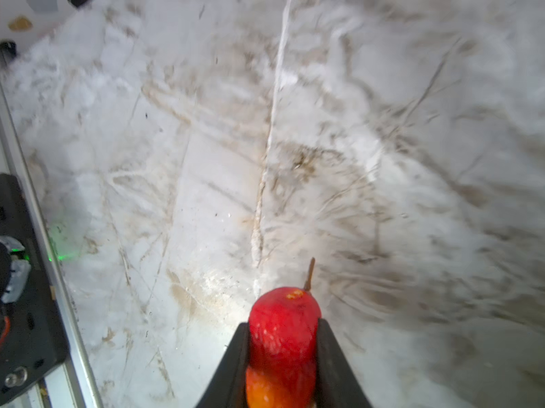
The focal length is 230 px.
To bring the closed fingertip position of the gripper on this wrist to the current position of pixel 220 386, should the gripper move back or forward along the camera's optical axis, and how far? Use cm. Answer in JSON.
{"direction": "back", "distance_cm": 3.8}

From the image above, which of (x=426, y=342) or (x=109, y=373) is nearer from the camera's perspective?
(x=426, y=342)

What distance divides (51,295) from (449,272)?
0.34 metres

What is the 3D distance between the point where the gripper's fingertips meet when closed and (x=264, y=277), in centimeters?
9.2

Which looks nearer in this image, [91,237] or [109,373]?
[109,373]

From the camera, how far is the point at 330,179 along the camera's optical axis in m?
0.19

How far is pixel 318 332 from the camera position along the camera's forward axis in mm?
78

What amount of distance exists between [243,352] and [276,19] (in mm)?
271

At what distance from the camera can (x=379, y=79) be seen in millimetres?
195

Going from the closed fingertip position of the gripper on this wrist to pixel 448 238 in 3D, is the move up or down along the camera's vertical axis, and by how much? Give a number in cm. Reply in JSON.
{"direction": "up", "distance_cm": 2.5}

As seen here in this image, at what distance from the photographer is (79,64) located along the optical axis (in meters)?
0.28

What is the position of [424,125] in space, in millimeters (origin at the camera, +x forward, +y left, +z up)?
(180, -124, 60)

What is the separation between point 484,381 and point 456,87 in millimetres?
202

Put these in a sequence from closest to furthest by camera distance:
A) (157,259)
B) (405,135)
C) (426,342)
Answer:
(426,342) < (405,135) < (157,259)

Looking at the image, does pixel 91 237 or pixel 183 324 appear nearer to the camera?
pixel 183 324

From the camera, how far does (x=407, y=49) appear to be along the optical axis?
19.5cm

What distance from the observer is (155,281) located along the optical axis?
206 mm

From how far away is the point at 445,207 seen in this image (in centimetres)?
16.6

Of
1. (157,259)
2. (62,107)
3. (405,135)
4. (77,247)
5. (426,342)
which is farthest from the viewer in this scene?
(62,107)

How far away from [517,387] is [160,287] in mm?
262

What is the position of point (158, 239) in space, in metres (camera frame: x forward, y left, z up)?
(0.212, 0.102, -0.030)

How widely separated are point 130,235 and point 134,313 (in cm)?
6.4

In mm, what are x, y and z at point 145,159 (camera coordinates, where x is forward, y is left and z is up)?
(232, 125, 42)

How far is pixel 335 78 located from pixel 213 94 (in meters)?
0.12

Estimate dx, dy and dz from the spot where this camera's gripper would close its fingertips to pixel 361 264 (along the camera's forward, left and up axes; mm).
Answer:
(77, -65, 6)

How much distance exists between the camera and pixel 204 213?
0.21 m

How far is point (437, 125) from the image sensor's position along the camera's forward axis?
178 mm
